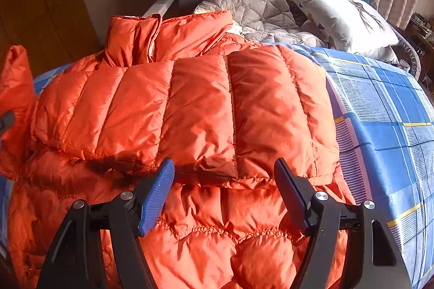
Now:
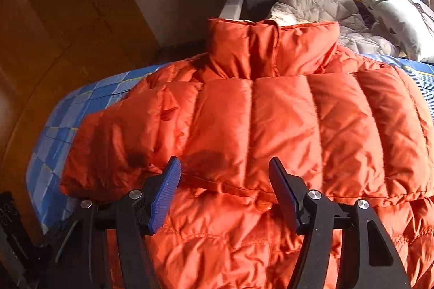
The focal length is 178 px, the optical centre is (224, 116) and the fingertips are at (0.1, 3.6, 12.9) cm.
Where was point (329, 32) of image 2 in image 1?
[215, 21]
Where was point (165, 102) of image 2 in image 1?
[57, 86]
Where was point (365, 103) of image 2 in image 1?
[224, 79]
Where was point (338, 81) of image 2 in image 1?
[200, 61]
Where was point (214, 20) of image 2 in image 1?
[114, 18]
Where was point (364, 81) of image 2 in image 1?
[232, 60]
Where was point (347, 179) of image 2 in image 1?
[179, 151]
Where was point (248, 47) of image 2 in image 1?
[133, 39]
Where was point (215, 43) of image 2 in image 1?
[110, 38]
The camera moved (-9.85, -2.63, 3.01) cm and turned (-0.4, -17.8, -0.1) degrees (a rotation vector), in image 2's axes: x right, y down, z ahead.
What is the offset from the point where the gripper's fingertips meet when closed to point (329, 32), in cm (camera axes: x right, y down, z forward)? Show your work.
Same point in image 1: (215, 21)
Lens distortion: too large to triangulate
Estimated depth ~ 22.0 cm
Right of the camera ~ 16.3 cm
Down from the camera ~ -13.0 cm
Offset = (right, down, depth) - fingertips = (16.3, -13.0, 22.0) - (0.1, 3.6, 12.9) = (16.2, -16.6, 9.1) cm
Is that point where the fingertips would close? no
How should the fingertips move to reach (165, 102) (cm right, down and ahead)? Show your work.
Same point in image 1: (57, 86)
Lens distortion: too large to triangulate
Estimated depth ~ 18.1 cm
Right of the camera ~ -6.3 cm
Down from the camera ~ -1.5 cm
Offset = (right, down, depth) - fingertips = (-6.3, -1.5, 18.1) - (0.1, 3.6, 12.9) = (-6.4, -5.1, 5.2) cm
Is that point where the fingertips would close? no
